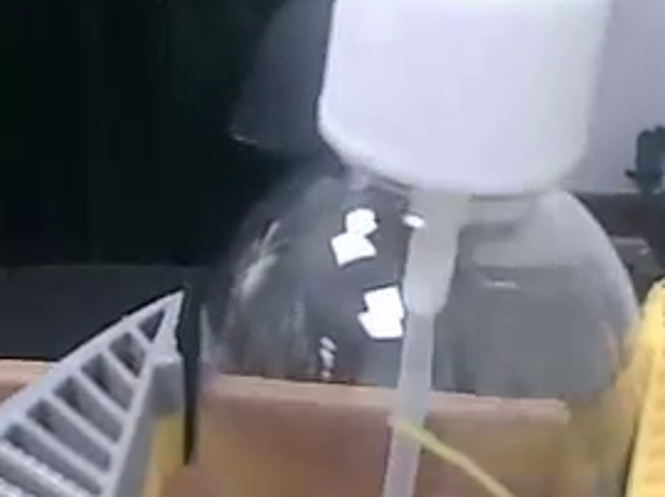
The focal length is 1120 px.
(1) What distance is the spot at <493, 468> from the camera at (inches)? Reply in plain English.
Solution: The z-distance from the camera to the spot at <493, 468> is 4.1 in.
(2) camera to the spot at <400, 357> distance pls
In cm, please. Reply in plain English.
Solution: The camera is separated from the spot at <400, 357> by 10.0 cm.
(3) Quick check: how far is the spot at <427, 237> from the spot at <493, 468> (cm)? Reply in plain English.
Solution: distance from the spot at <427, 237> to the spot at <493, 468> is roughly 2.2 cm
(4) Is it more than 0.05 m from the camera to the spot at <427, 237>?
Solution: yes
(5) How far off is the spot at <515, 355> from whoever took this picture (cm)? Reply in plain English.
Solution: The distance from the camera to the spot at <515, 355> is 10.2 cm.
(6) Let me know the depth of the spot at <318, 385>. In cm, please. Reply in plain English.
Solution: The estimated depth of the spot at <318, 385> from the camera is 10.2 cm.
